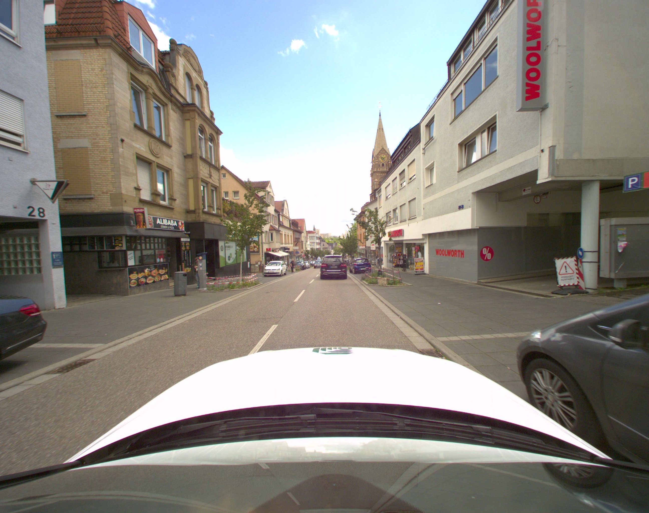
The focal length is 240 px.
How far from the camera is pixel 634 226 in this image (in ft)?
24.4

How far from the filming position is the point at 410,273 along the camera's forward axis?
18.2 m

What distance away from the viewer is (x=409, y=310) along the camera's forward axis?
666 centimetres

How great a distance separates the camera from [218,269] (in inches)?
751

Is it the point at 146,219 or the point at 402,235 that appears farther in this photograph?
the point at 402,235

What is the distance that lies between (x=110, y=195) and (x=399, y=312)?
12522 millimetres

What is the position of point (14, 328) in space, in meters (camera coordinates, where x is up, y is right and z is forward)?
(-1.07, -4.64, 3.58)

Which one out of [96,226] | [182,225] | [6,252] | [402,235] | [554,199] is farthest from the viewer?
[402,235]

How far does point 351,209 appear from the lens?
49.1 ft

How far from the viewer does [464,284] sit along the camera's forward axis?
10933mm

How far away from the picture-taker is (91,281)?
10.4 metres

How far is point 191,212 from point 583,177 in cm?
1794

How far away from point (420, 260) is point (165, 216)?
16.2m

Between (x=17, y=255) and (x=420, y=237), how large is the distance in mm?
19294

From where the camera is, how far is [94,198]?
1038 centimetres

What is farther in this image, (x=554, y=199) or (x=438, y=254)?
(x=438, y=254)

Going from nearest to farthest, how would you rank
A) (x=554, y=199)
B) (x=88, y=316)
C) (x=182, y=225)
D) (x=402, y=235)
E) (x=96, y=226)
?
1. (x=88, y=316)
2. (x=96, y=226)
3. (x=554, y=199)
4. (x=182, y=225)
5. (x=402, y=235)

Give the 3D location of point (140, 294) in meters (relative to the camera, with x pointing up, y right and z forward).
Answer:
(-1.75, -8.59, 11.05)

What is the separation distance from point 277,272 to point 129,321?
1593 cm

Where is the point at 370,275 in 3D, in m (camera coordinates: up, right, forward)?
(-1.20, 2.40, 14.09)

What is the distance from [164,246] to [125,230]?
2.50m

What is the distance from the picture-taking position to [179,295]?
34.2 ft

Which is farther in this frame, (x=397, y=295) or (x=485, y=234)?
(x=485, y=234)
